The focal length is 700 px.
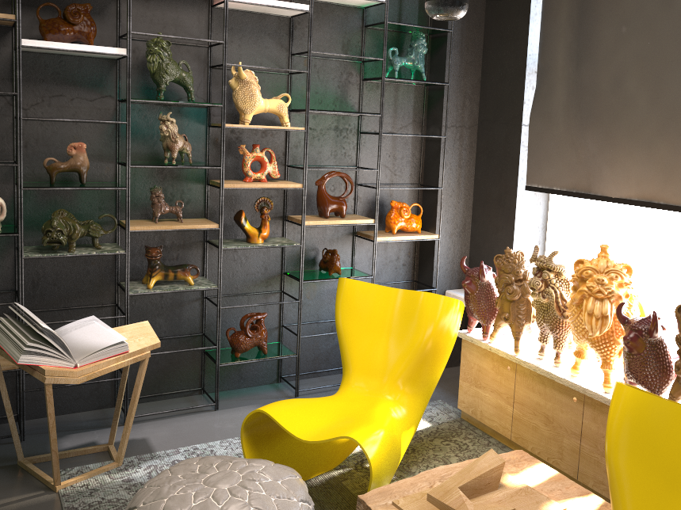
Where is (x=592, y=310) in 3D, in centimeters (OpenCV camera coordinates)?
(108, 24, 300)

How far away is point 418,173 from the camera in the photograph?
4762mm

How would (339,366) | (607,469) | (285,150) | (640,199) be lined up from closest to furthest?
(607,469) < (640,199) < (285,150) < (339,366)

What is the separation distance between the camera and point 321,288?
457 centimetres

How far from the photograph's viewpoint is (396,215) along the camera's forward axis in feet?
14.8

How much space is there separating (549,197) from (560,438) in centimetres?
174

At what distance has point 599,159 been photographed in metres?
3.77

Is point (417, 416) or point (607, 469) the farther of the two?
point (417, 416)

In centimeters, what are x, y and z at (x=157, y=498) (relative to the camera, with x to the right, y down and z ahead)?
(-62, 82, 245)

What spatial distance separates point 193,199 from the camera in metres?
4.07

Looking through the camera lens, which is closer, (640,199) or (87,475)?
(87,475)

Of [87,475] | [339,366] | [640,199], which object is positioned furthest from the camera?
[339,366]

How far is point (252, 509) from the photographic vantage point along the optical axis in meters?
2.40

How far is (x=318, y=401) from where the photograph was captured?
128 inches

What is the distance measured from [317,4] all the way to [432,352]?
2.26 m

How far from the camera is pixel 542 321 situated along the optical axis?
3.43 m

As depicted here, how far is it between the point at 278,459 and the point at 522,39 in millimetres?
2857

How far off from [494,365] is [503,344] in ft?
0.40

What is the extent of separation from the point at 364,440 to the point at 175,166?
179cm

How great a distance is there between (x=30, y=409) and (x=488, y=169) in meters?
3.09

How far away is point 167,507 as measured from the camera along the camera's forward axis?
239 centimetres

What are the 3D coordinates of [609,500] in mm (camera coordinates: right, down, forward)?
(1195, 1088, 3151)

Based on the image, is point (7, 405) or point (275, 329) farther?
point (275, 329)
